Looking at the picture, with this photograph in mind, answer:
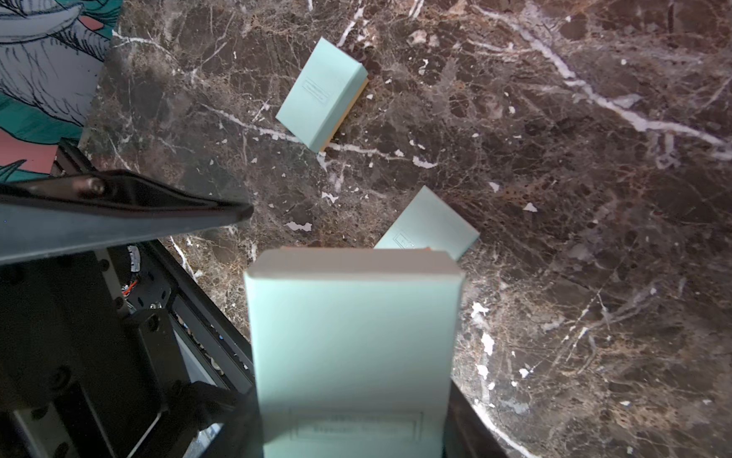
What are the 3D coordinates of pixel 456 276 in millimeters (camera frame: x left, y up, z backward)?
(-21, -11, -69)

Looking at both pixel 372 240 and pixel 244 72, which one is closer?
pixel 372 240

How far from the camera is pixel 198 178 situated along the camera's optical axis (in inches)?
13.72

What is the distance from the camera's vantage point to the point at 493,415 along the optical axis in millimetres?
220

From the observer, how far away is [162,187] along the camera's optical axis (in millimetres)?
122

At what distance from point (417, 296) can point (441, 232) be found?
150mm

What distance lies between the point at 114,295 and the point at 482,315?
0.237 meters

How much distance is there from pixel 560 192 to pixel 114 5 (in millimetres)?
716

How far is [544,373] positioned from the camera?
21.0 cm

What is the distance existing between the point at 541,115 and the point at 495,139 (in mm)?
33

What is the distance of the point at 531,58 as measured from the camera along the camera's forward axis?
21.8 cm

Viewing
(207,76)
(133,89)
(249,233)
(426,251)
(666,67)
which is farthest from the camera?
(133,89)

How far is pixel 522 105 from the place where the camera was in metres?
0.220

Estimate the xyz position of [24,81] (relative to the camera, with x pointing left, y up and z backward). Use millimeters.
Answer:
(552, 222, -420)

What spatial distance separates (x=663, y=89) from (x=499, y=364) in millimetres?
200

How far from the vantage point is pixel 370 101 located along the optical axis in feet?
0.869

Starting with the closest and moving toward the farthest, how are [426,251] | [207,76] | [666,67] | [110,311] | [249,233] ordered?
[426,251] → [110,311] → [666,67] → [249,233] → [207,76]

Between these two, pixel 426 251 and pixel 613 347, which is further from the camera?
pixel 613 347

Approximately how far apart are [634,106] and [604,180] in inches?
1.83

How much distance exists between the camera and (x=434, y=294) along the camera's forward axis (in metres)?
0.068

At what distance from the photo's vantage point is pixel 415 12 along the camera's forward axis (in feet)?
0.825

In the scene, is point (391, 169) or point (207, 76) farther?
point (207, 76)

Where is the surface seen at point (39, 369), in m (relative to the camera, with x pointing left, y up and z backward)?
(0.116, -0.046, -0.092)
